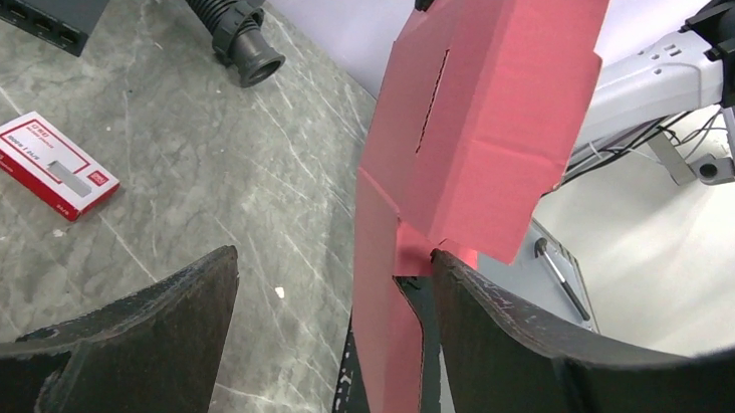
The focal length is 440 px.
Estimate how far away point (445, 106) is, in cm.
12.7
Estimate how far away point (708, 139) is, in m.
0.735
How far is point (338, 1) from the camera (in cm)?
65.6
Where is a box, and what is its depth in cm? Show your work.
Location: (25, 146)
Edges: (29, 188), (67, 138)
Size in the image = √((67 − 29)² + (188 − 138)²) = 63 px
True size ≈ 4.0 cm
Distance from the camera = focal length × true size ÷ size in the image = 440 × 4.0 ÷ 63 = 27.9 cm
